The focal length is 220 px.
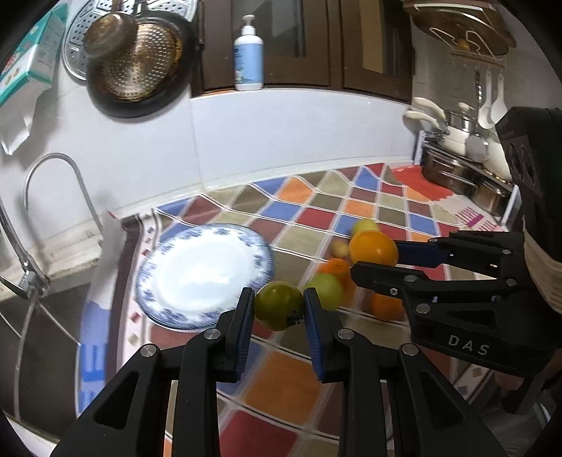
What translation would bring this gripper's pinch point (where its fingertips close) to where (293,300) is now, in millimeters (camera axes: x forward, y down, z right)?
(-23, -3, 8)

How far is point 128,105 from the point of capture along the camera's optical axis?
0.260 metres

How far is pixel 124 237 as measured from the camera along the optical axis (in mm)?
376

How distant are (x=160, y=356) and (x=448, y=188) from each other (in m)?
0.808

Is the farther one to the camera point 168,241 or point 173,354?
point 168,241

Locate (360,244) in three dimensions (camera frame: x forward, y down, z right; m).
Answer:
(0.155, 0.004, 0.062)

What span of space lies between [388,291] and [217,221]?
0.367 meters

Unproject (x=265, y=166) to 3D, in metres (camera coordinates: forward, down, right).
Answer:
(0.483, -0.169, -0.030)

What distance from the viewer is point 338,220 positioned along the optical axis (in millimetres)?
416

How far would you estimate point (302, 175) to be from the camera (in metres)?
0.498

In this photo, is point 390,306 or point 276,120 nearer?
point 390,306

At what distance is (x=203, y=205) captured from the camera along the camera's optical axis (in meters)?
0.437

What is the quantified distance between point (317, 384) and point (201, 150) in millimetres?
445

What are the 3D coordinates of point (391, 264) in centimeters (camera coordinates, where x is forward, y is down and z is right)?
(14.6, 1.9, 8.5)

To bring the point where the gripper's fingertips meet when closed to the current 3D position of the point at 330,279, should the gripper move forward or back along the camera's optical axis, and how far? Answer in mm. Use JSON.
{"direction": "forward", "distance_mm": 107}

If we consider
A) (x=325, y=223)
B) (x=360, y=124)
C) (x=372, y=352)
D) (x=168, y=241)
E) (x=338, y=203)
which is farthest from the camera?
(x=360, y=124)

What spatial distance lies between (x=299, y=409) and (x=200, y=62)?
2.012 feet

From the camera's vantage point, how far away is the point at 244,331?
0.082 m

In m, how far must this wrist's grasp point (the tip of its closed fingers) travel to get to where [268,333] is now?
0.126

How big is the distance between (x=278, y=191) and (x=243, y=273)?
24.5 cm

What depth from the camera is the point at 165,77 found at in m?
0.255

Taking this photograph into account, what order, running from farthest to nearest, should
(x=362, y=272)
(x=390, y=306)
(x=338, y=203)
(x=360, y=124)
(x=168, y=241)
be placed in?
(x=360, y=124)
(x=338, y=203)
(x=168, y=241)
(x=390, y=306)
(x=362, y=272)

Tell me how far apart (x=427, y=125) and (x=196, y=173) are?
823 millimetres

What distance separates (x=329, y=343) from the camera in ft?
0.236

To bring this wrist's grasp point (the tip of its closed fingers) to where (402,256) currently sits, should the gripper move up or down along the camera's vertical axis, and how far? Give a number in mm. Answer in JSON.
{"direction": "up", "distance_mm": 21}

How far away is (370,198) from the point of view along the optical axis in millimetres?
488
